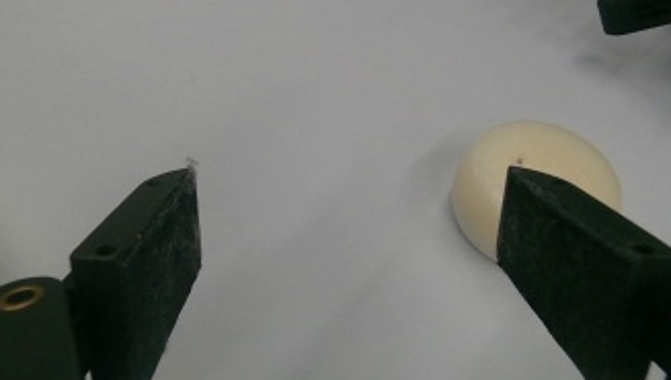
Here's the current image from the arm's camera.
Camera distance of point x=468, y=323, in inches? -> about 7.4 in
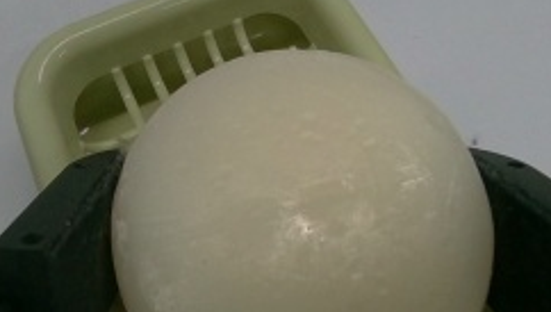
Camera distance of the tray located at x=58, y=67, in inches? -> about 4.5 in
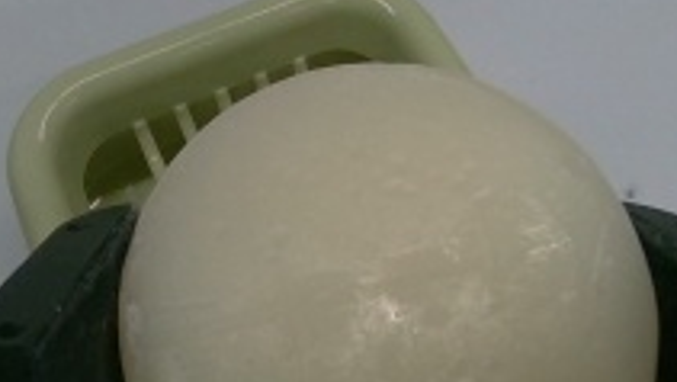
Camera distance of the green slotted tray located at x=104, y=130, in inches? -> about 5.1 in
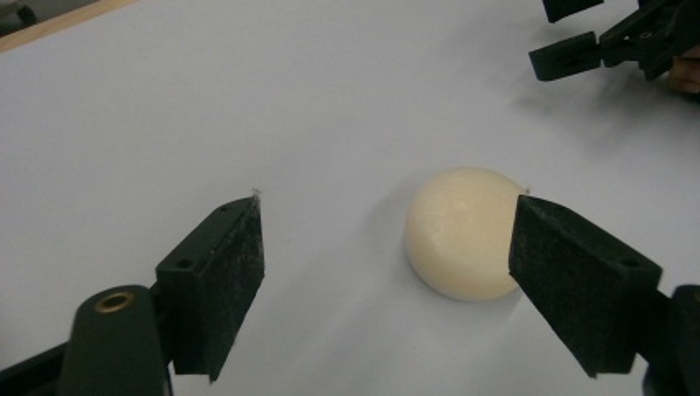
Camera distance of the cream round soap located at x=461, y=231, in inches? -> about 6.5 in
